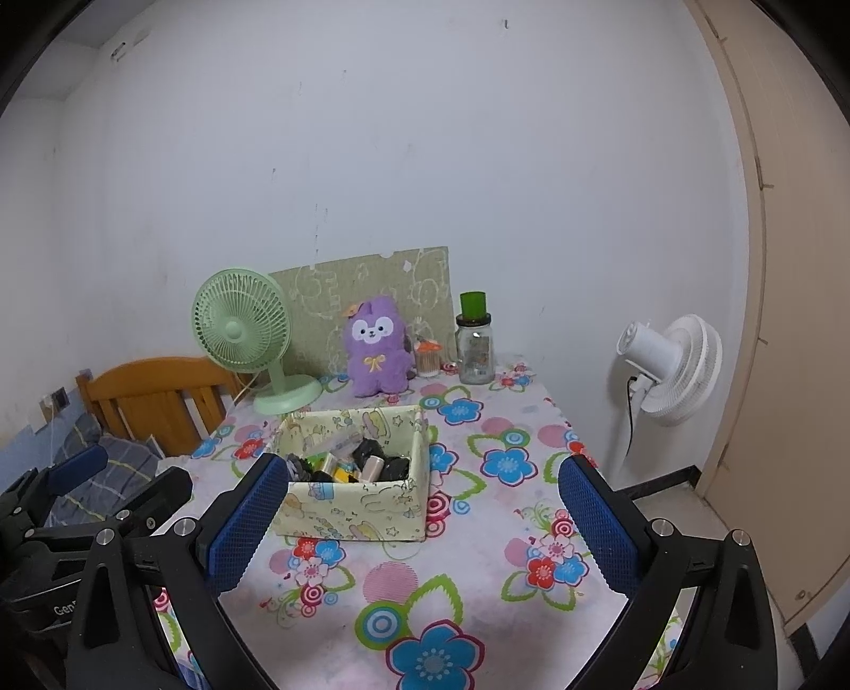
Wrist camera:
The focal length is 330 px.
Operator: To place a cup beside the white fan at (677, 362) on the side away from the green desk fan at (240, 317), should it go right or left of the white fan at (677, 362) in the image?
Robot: Right
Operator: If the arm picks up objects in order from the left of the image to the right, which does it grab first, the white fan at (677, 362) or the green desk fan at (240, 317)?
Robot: The green desk fan
